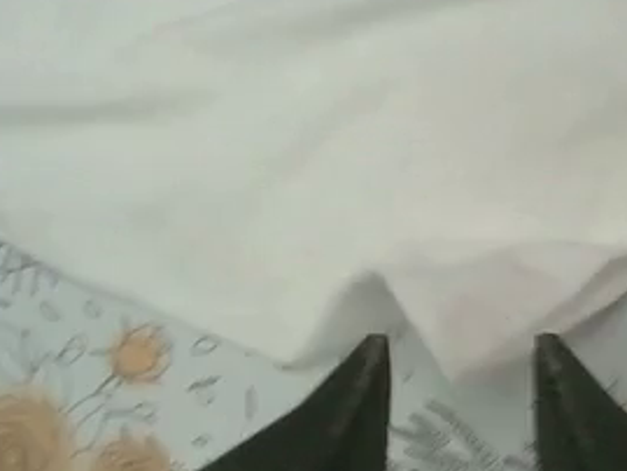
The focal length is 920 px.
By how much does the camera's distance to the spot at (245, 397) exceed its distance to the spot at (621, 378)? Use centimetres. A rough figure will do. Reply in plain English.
It's 4 centimetres farther away.
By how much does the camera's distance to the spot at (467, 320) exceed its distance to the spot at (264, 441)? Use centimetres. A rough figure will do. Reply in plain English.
It's 14 centimetres farther away.
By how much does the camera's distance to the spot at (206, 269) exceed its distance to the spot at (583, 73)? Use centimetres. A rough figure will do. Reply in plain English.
It's 4 centimetres farther away.
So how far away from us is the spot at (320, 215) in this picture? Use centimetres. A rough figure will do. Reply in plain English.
26 centimetres.
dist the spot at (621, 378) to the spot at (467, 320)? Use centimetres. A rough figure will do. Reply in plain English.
Straight line: 4 centimetres.
